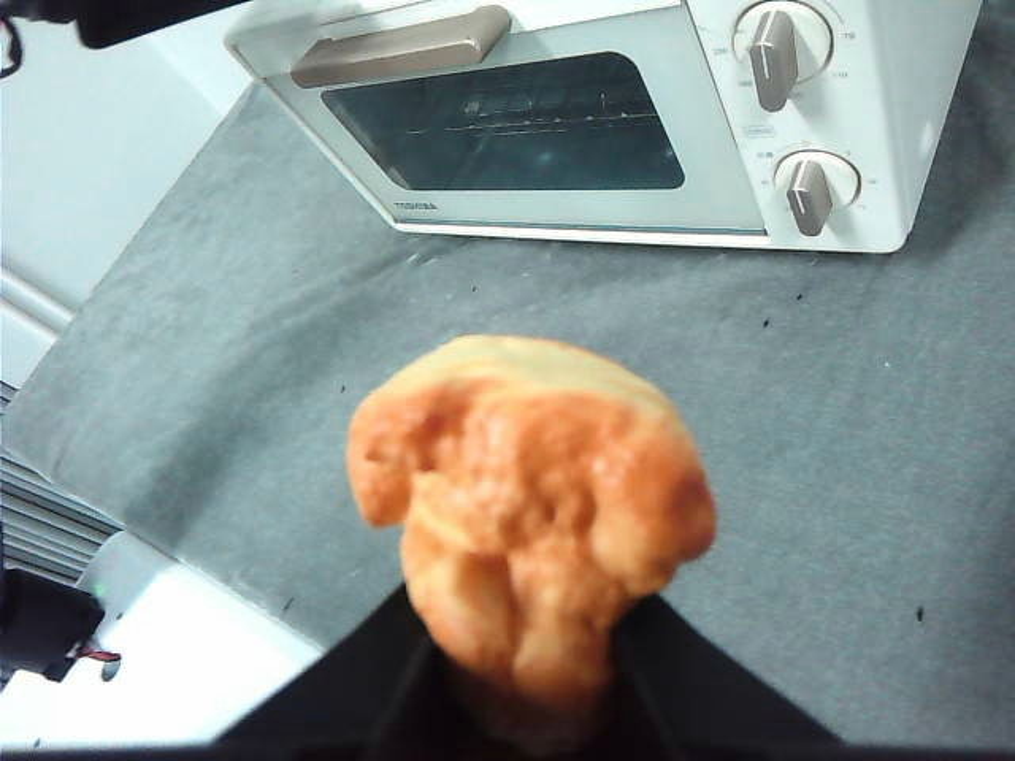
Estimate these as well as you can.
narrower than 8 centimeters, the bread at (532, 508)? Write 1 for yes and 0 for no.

1

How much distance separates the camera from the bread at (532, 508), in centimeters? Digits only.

8.1

